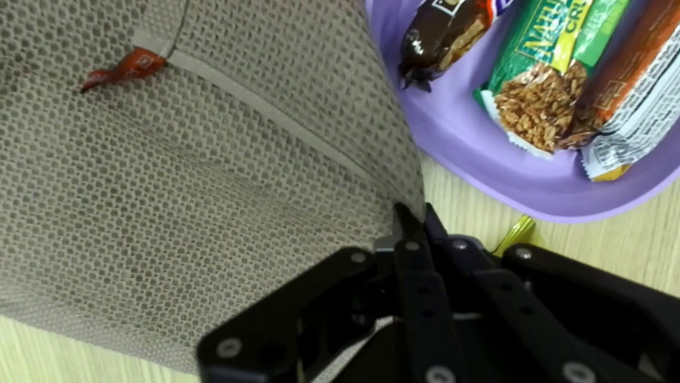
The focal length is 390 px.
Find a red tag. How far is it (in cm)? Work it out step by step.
Pixel: (140, 64)
Opposite edges: (88, 75), (160, 56)
Apparent size = √((160 - 88)² + (75 - 56)²) = 74 px
Actual size ≈ 3.6 cm
Distance from the camera = focal length · actual size / apparent size = 390 · 3.6 / 74 = 19.0 cm
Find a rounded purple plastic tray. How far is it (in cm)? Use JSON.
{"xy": [544, 186], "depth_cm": 21.5}
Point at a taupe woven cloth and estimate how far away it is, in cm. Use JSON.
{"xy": [194, 177], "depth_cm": 19.8}
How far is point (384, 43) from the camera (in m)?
0.190
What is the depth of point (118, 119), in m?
0.192
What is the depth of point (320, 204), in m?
0.193
